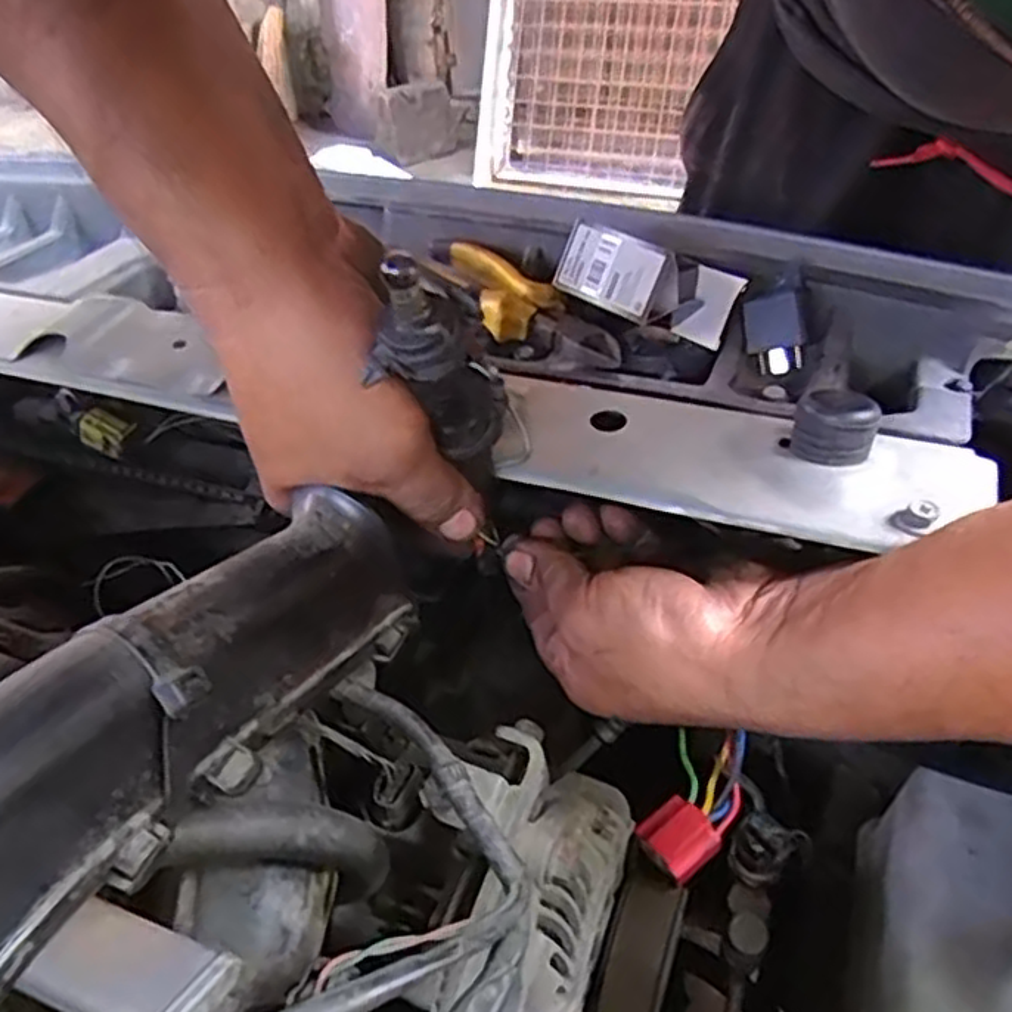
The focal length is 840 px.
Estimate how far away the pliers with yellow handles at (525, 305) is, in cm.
43.7
